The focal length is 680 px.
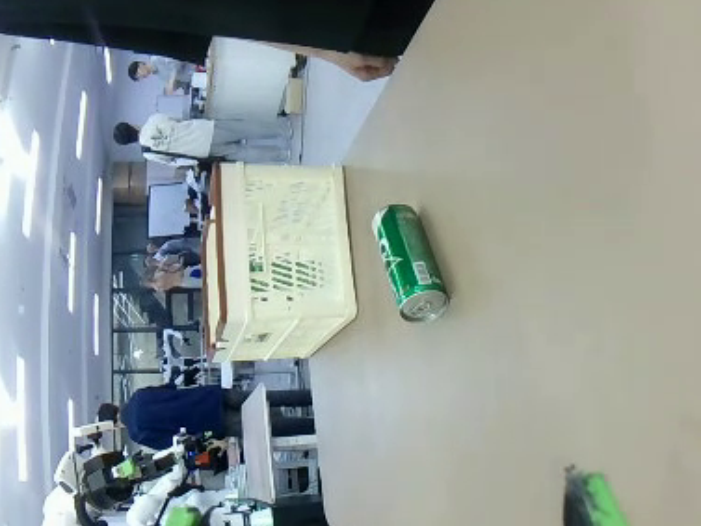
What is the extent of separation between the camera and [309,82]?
19.231ft

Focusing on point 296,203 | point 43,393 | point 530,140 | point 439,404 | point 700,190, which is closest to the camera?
point 700,190

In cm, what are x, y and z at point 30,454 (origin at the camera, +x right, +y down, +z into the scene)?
(-256.8, 146.2, 481.6)

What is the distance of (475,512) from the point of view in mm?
616

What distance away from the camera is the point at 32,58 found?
5261 millimetres

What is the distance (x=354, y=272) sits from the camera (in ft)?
3.281

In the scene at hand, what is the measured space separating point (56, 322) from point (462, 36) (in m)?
5.095

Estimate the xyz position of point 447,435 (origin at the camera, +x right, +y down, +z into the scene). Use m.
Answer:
(0.099, 0.179, 0.678)

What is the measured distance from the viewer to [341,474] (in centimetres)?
109.5

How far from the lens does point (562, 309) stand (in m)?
0.488

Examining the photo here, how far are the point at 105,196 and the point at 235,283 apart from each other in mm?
5114

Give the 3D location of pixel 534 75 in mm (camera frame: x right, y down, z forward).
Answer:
(150, -158, 531)

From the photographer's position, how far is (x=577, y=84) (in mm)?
474

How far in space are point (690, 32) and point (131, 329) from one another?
525.9 centimetres

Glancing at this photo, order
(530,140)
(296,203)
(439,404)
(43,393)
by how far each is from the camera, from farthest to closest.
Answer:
(43,393) → (296,203) → (439,404) → (530,140)

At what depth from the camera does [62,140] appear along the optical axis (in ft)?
18.199

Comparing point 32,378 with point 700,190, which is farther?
point 32,378

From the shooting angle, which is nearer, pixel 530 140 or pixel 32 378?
pixel 530 140

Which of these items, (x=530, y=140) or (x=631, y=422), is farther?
(x=530, y=140)

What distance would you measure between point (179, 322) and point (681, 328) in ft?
17.051

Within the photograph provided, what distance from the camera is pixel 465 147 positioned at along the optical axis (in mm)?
652

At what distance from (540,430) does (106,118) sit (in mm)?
5876

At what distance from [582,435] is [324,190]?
635 millimetres
